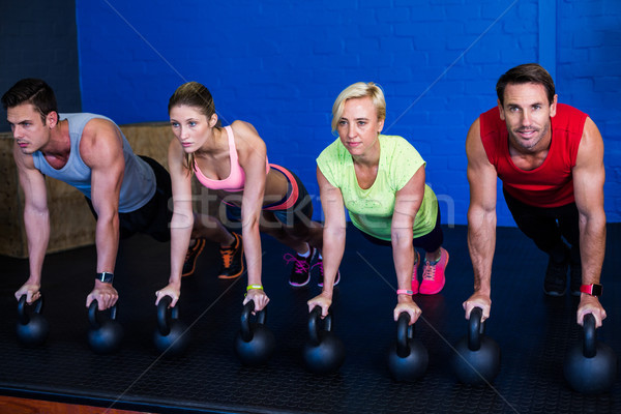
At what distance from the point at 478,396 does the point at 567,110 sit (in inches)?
36.1

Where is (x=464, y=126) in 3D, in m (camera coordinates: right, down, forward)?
(0.95, -0.50, 3.99)

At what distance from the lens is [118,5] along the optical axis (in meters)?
4.58

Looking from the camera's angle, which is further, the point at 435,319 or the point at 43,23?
the point at 43,23

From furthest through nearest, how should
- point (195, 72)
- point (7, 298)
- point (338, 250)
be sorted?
point (195, 72) > point (7, 298) > point (338, 250)

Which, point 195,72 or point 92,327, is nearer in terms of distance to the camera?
point 92,327

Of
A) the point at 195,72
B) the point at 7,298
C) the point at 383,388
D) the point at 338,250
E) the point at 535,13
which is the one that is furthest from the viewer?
the point at 195,72

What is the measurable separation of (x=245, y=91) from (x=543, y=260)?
2270 mm

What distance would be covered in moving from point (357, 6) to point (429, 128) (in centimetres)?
89

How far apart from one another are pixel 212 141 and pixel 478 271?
1.03 meters

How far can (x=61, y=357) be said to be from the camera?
2180mm

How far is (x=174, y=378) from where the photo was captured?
1979 mm

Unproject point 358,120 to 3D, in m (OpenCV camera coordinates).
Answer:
(0.15, -0.27, 2.03)

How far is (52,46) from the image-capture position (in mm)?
4609

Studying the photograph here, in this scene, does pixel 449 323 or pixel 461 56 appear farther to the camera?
pixel 461 56

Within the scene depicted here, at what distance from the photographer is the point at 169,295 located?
2137 mm

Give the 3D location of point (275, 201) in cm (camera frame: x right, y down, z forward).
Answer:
(-15, -2, 273)

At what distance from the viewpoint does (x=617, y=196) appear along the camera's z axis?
151 inches

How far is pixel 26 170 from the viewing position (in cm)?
241

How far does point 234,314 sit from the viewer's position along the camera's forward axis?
2562mm

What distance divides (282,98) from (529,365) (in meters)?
2.80

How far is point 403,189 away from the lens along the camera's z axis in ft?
7.11

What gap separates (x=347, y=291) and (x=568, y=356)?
1.18 m
